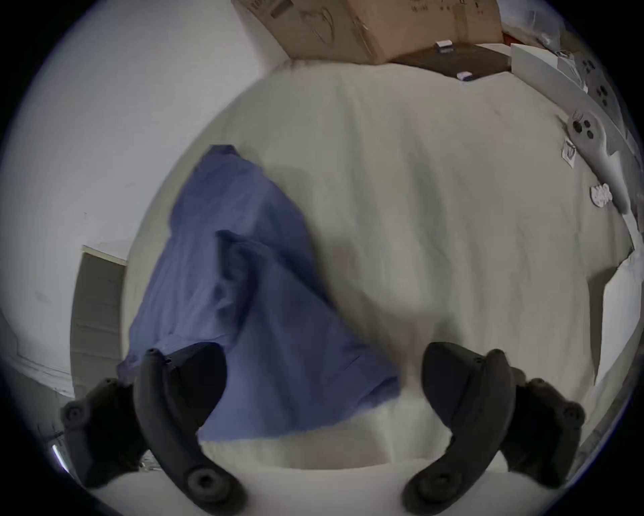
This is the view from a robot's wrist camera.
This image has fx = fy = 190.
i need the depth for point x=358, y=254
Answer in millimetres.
Around 131 millimetres
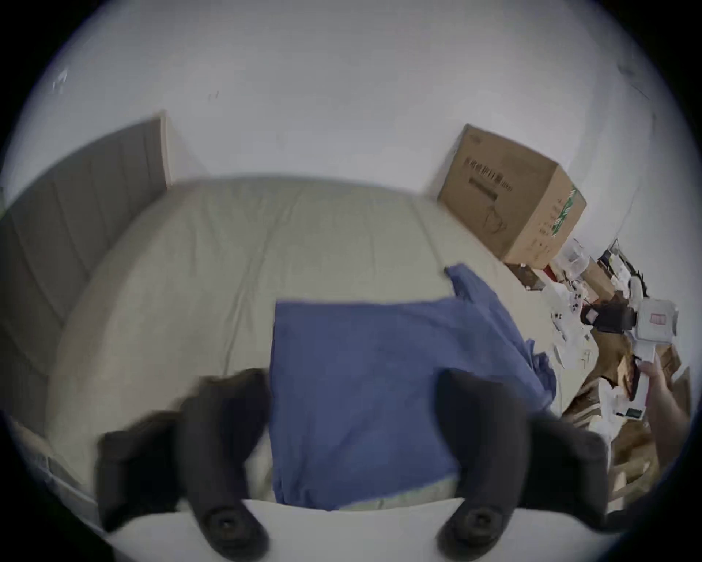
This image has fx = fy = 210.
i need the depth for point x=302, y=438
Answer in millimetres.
Around 229 millimetres
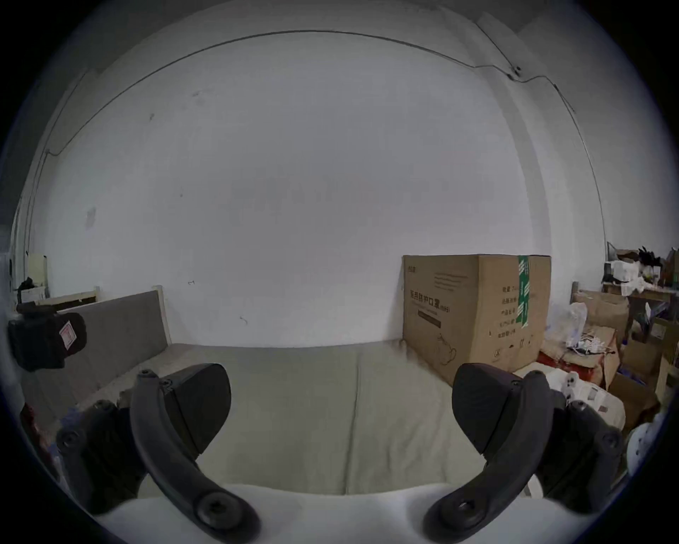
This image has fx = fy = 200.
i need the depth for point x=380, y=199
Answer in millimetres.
Around 1088 millimetres
